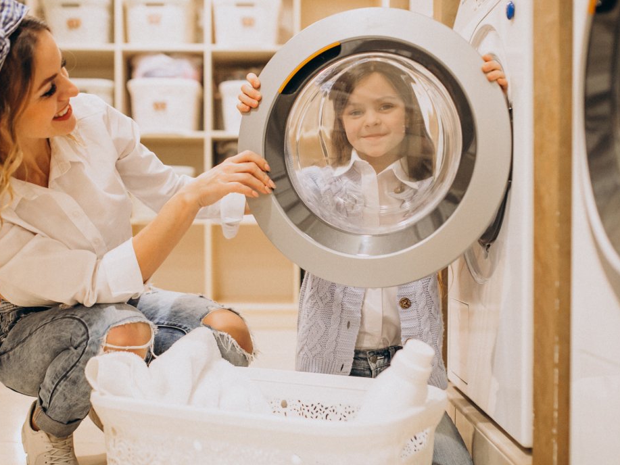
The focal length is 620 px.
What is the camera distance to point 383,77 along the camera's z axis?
1.15 metres

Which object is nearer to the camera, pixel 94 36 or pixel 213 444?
pixel 213 444

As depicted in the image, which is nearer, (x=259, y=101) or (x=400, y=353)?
(x=400, y=353)

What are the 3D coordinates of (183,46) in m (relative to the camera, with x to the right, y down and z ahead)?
(-0.58, -0.85, 2.85)

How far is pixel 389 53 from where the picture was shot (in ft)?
3.55

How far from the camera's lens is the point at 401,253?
101cm

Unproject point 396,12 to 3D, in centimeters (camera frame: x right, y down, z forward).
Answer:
(14, -36, 103)

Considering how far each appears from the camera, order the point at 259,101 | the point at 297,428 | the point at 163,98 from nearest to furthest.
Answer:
1. the point at 297,428
2. the point at 259,101
3. the point at 163,98

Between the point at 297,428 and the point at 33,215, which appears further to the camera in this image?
the point at 33,215

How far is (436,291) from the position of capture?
1.22 meters

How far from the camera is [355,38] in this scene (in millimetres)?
1042

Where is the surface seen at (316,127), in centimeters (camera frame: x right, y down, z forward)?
(1, -20, 120)

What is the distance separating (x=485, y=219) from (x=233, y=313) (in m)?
0.61

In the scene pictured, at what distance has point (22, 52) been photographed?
105cm

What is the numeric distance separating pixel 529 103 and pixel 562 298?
11.6 inches

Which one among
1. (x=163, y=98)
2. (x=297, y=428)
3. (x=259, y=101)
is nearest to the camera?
(x=297, y=428)

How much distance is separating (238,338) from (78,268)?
0.36 meters

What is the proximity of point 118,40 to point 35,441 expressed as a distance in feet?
7.18

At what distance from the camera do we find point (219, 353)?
3.66 ft

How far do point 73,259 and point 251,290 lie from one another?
215 cm

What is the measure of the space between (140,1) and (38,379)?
2.16 metres

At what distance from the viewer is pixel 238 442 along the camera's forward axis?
81cm

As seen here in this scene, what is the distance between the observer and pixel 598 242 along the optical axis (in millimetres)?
718
